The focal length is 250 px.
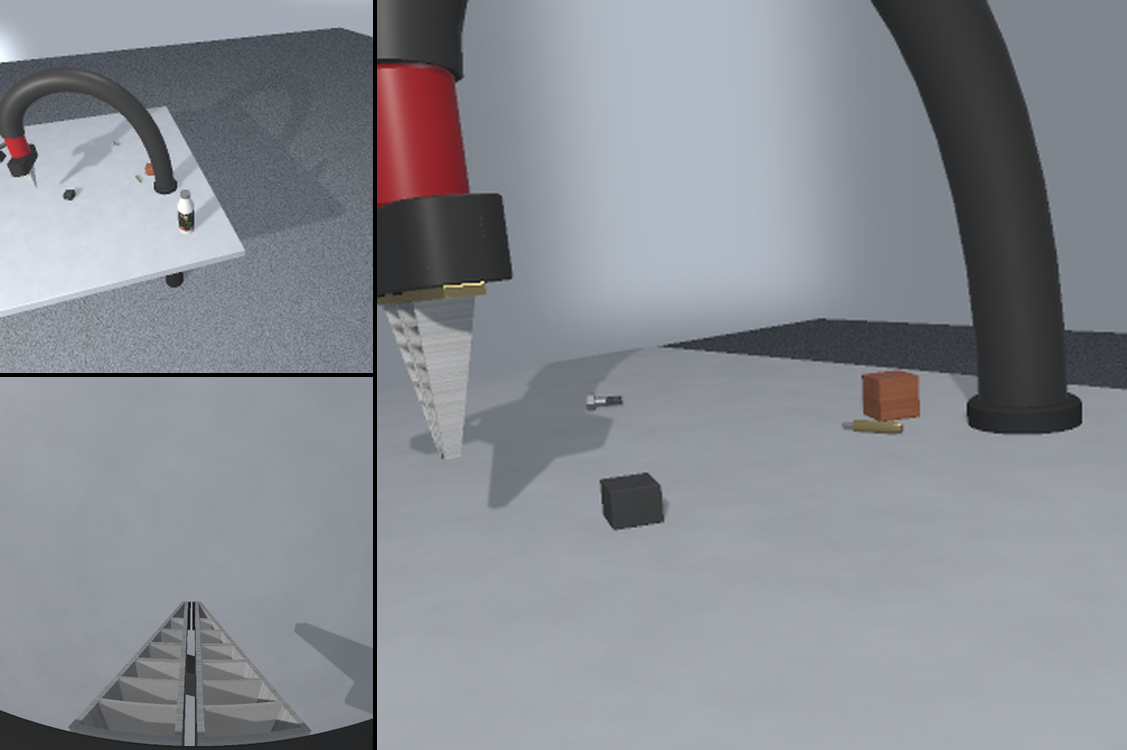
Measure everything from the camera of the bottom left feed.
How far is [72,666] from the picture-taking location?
0.252m

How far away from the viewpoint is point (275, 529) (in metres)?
0.174

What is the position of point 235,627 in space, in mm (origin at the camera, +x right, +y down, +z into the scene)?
(42, 55, 209)

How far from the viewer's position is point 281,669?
22.5 centimetres

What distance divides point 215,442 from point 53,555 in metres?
0.161

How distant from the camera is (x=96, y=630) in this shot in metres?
0.226

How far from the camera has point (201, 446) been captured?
0.158 m

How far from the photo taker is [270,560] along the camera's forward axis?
184mm

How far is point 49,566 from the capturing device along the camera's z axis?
0.671 feet

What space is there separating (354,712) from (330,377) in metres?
0.392

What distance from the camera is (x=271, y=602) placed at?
19.7cm

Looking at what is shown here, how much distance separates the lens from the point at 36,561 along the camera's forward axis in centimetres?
20.4

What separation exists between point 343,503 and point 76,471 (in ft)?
0.673

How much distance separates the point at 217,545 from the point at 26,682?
1.083ft

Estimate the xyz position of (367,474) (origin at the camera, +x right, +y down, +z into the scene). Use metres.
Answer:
(0.138, -0.069, 0.149)

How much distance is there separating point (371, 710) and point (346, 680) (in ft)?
0.388

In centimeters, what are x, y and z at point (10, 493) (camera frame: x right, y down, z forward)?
(-15.9, -6.2, 18.2)
